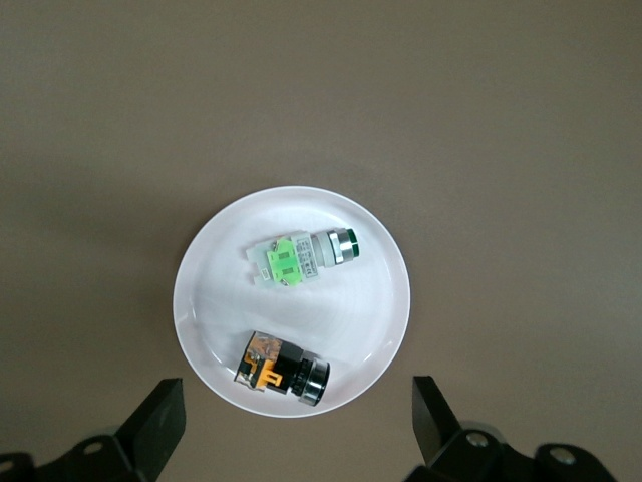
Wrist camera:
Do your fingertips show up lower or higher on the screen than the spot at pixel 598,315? Lower
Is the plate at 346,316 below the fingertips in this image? No
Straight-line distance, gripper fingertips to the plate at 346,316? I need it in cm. Around 16.3 cm
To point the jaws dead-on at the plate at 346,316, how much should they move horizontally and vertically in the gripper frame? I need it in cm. 3.2 cm right and 2.1 cm down
